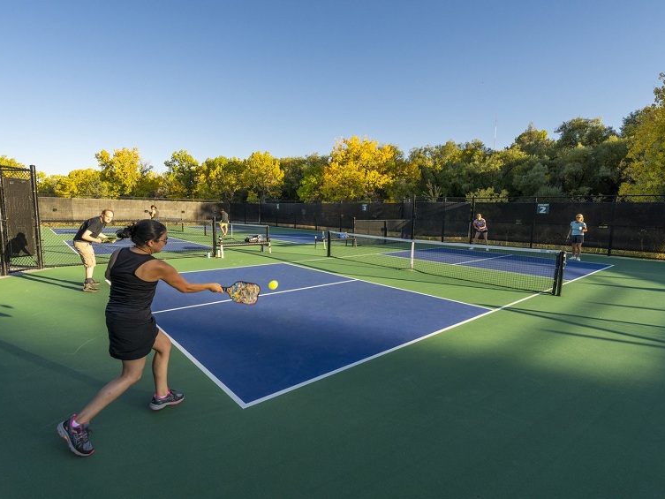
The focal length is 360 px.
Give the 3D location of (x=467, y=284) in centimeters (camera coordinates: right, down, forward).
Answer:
(375, 98, 1025)

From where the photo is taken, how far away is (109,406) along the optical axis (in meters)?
3.78

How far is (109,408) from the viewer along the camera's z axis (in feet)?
12.2

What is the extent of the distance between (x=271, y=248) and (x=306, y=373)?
13.9 m

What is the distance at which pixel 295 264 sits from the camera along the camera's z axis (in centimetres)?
1322

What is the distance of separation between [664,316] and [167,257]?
48.2 feet

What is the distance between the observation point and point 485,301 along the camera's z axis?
8.37 meters

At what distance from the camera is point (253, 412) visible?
3.72 metres

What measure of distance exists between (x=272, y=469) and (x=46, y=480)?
1.73 meters

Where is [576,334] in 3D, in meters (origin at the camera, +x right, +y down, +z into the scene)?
(4.13, 1.44, 6.32)

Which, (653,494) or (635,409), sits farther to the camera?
(635,409)

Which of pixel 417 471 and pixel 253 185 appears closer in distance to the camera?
pixel 417 471

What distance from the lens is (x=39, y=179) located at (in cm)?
6476

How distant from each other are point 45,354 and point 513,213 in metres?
21.0

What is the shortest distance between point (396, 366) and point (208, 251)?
40.3 ft

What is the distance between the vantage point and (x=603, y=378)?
4.72 meters

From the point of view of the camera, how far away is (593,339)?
240 inches

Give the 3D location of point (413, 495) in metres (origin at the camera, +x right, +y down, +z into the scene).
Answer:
(0.60, 1.82, 2.72)

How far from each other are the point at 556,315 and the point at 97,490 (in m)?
7.82

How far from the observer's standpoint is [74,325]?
6157mm

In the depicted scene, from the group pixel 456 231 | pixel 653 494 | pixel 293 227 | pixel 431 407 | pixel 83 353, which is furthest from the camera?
pixel 293 227

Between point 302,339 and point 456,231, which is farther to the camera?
point 456,231

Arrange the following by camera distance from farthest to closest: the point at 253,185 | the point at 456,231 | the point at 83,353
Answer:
the point at 253,185 → the point at 456,231 → the point at 83,353
